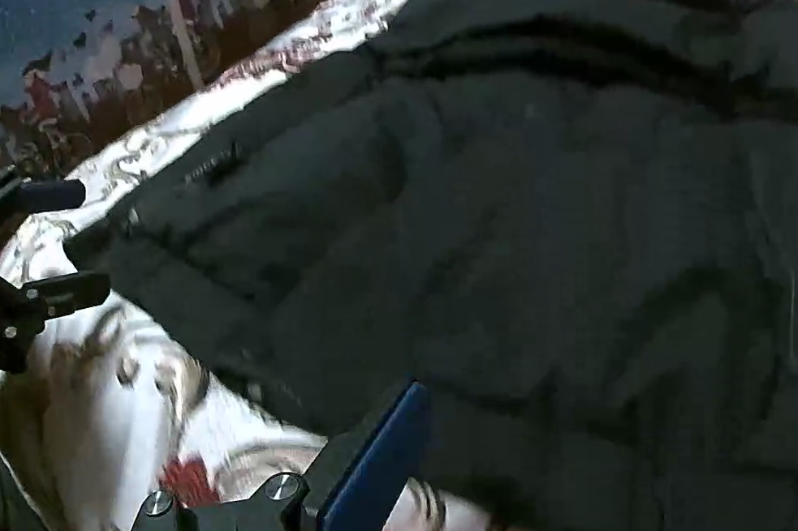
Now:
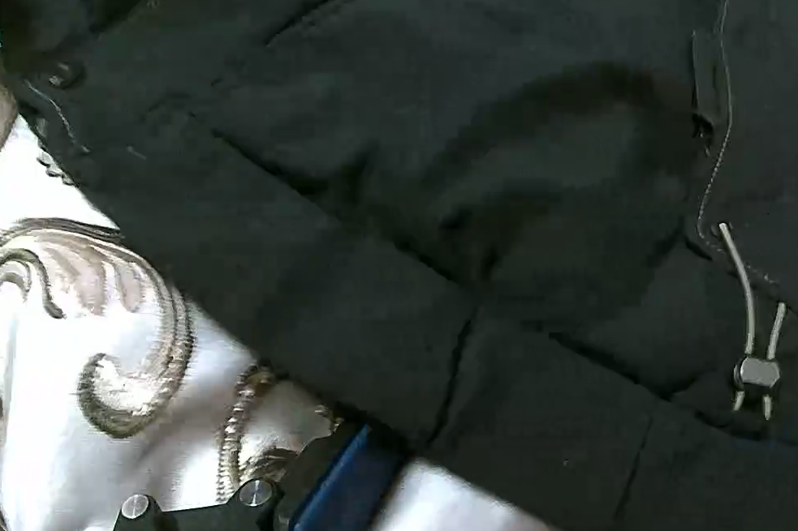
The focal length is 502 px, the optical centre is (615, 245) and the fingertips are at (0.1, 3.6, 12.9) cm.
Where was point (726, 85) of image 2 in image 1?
[779, 246]
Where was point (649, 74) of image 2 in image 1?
[723, 264]
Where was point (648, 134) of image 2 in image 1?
[736, 307]
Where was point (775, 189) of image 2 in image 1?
out of view
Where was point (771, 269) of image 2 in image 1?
out of view
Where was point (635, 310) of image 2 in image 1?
[765, 430]
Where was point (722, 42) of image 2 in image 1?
[764, 210]
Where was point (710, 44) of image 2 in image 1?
[757, 217]
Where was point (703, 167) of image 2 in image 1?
[782, 315]
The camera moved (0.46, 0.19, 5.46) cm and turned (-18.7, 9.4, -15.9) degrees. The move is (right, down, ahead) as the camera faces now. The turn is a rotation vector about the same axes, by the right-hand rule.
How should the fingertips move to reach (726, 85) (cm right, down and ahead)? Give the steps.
Match in image 1: (779, 246)
Lens distortion: too large to triangulate
Depth by eye ≈ 18.5 cm
Right of the camera ≈ 4.3 cm
Down from the camera ≈ -6.2 cm
Offset = (right, down, depth) - fingertips = (4.3, -6.2, 18.5) - (0.1, 3.6, 12.9) = (4.2, -9.8, 5.6) cm
Between the fingers? no
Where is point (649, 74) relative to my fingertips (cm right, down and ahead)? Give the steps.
Match in image 1: (723, 264)
Lens distortion: too large to triangulate
Depth by eye ≈ 16.4 cm
Right of the camera ≈ 1.2 cm
Down from the camera ≈ -5.9 cm
Offset = (right, down, depth) - fingertips = (1.2, -5.9, 16.4) - (0.1, 3.6, 12.9) = (1.1, -9.5, 3.5) cm
Between the fingers? no
